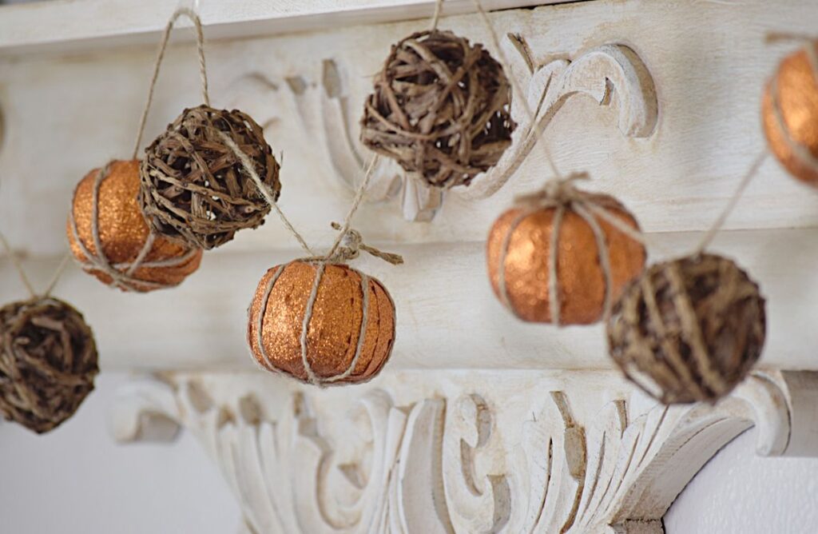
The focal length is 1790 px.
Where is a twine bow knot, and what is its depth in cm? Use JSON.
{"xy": [355, 248], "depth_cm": 69.2}
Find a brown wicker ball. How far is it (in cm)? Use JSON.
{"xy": [439, 109], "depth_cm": 60.8}
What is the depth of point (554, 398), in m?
0.73
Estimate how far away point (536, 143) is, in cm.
72.8
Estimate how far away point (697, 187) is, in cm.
68.0
